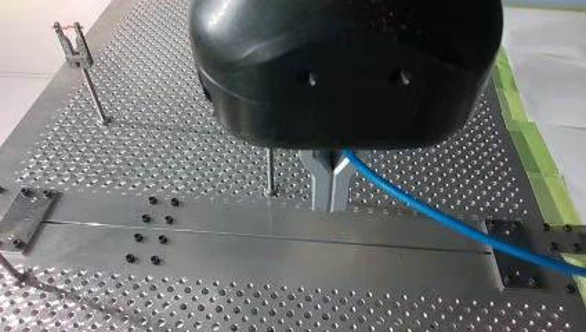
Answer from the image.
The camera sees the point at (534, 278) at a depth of 505 mm.
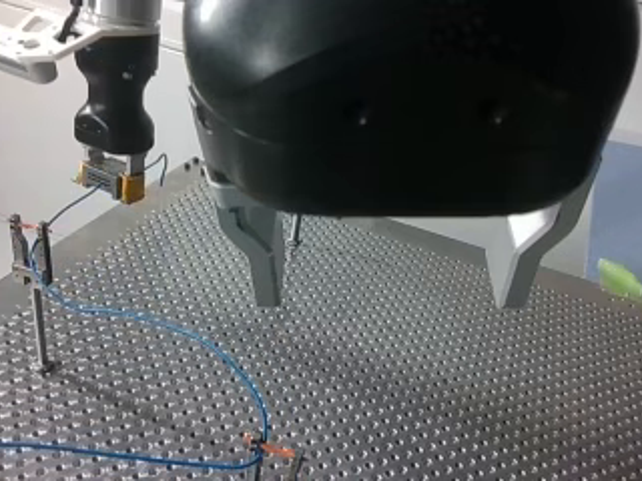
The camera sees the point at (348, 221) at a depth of 964 mm.
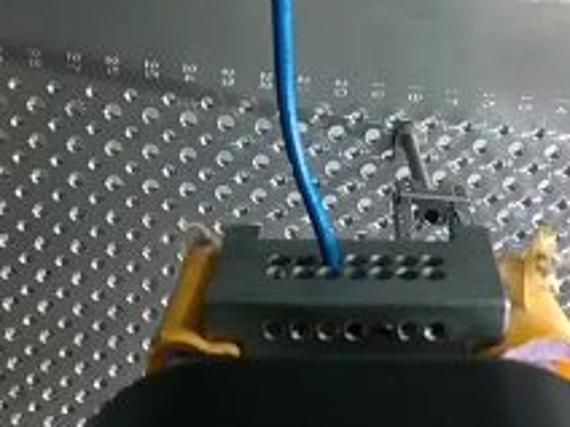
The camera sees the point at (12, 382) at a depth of 505 mm.
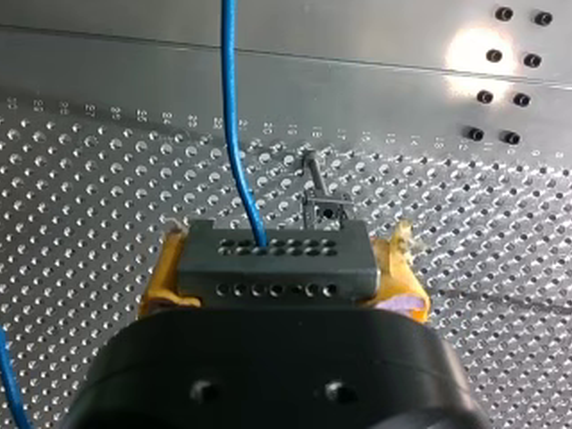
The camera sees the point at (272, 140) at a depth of 432 mm.
